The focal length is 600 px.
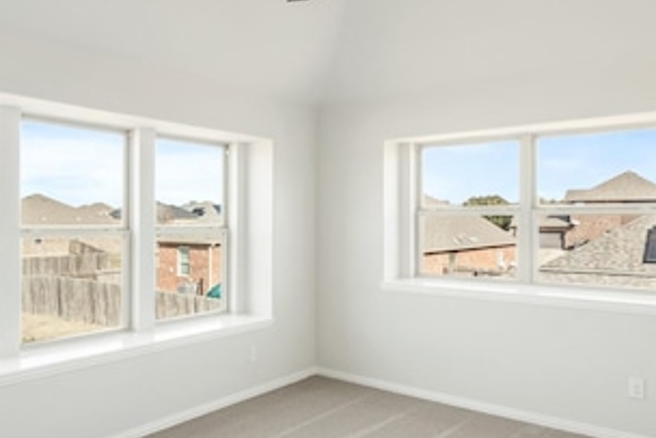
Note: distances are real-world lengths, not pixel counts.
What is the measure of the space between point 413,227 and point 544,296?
1229 millimetres

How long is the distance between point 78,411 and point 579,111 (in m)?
3.65

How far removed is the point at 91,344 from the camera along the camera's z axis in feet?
12.2

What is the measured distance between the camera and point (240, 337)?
455cm

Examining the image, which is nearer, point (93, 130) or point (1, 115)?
point (1, 115)

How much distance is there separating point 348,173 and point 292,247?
781 millimetres

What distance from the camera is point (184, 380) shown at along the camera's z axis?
4055mm

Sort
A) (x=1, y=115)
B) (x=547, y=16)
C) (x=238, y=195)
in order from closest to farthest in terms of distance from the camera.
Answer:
1. (x=1, y=115)
2. (x=547, y=16)
3. (x=238, y=195)

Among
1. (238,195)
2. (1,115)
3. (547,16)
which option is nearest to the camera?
(1,115)

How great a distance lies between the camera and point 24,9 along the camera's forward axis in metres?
2.89

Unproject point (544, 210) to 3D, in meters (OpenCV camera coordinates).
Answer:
(1.53, -0.07, 4.63)

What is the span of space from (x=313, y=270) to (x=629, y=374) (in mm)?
2421

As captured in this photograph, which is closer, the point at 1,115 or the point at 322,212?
the point at 1,115

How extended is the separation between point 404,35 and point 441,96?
2.02ft

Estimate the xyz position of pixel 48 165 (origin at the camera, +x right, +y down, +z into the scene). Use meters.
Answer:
(-1.78, -0.34, 3.58)

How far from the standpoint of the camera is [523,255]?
4.73m

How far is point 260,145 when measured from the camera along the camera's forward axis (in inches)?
194

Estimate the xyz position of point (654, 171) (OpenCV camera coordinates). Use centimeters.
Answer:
(209, -32, 427)

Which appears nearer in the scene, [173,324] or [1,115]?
[1,115]

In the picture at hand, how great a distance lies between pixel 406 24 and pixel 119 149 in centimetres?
216

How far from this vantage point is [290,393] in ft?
15.6

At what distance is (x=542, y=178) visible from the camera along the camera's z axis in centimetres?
466

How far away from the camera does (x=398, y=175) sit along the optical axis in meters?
5.15
